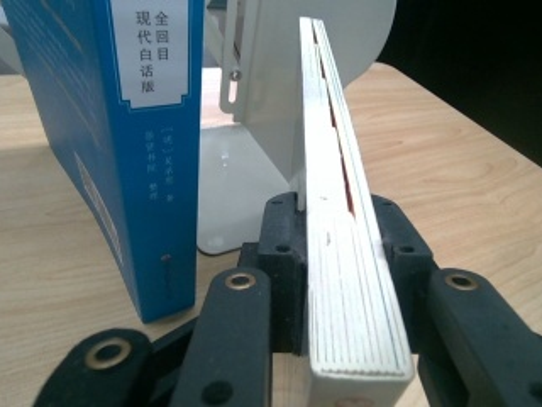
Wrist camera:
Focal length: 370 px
Input: What's the distance from my viewpoint to the spot at pixel (441,89)?
A) 269.7cm
B) 58.7cm
C) 125.9cm
Output: C)
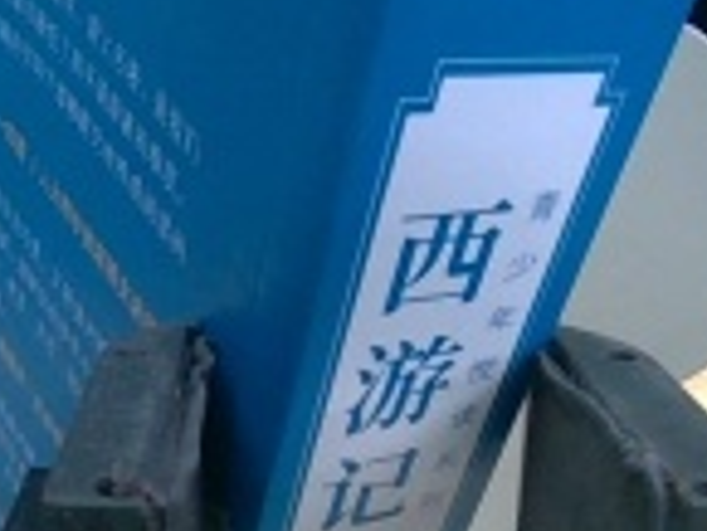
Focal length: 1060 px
Input: What's the distance from my viewpoint to the spot at pixel (129,455)?
A) 4.1cm
B) 7.3cm
Output: B)
